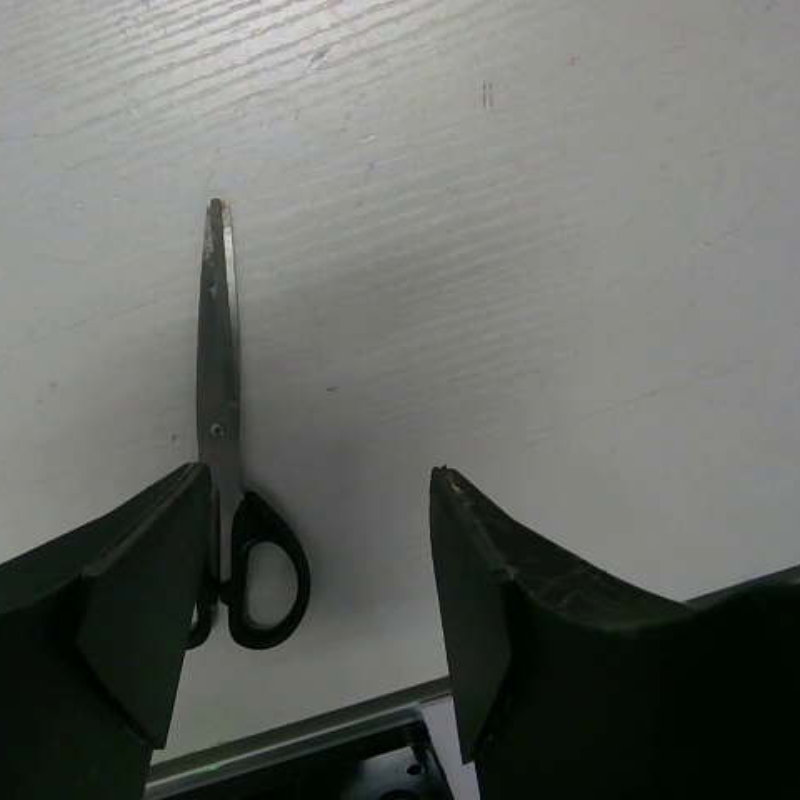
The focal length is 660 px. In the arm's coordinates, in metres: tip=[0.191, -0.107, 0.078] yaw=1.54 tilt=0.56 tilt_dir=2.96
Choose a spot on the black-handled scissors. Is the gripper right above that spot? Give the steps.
Black-handled scissors: at (222, 384)
Spot straight below the gripper: (306, 388)
Gap right in the image ≈ -0.027 m
Gap up in the image ≈ 0.003 m
Image right, in the arm's axes = (cos(yaw), sin(yaw)) = (cos(1.54), sin(1.54)) = (0.031, 1.000)
Image up, in the arm's axes = (-sin(yaw), cos(yaw)) = (-1.000, 0.031)
Move = gap right × image right + gap up × image up = -0.027 × (0.031, 1.000) + 0.003 × (-1.000, 0.031) = (-0.004, -0.027) m
Target = tip + move = (0.191, -0.107) + (-0.004, -0.027) = (0.187, -0.134) m
Distance to move = √((-0.004)² + (-0.027)²) = 0.027 m
Lined up (within 0.02 m)? 0.027 ≥ 0.02, so no
